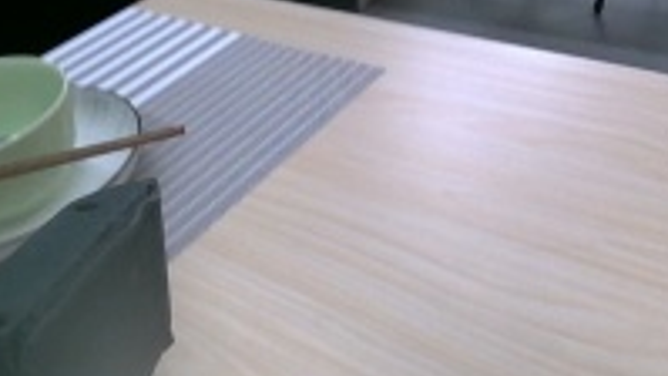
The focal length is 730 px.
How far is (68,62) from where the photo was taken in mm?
647

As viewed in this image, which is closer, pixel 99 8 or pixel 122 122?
pixel 122 122

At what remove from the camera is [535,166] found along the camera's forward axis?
439 millimetres

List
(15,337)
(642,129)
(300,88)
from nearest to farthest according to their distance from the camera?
1. (15,337)
2. (642,129)
3. (300,88)

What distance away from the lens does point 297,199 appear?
45.0 centimetres

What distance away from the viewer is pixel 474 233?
0.40m

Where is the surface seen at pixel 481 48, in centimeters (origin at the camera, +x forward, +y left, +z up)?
(55.8, -11.5, 10.8)

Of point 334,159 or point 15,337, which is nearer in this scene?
point 15,337

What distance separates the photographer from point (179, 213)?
456 millimetres

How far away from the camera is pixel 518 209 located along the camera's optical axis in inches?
16.18

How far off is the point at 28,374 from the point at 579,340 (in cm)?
30.8

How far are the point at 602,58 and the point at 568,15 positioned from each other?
0.801 feet

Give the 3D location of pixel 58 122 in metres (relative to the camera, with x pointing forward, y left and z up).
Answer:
(0.437, 0.160, 0.039)

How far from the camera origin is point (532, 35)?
1.89 metres

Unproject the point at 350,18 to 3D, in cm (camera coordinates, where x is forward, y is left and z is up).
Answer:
(62.8, -1.6, 14.7)

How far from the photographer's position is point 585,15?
6.322 ft

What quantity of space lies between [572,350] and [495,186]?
125 mm

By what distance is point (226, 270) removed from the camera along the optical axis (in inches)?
16.15

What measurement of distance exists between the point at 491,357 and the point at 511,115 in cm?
19.8

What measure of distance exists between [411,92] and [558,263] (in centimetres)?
19.6

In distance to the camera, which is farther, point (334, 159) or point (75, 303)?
point (334, 159)

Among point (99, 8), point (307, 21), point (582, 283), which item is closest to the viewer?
point (582, 283)

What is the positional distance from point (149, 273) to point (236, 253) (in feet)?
1.08
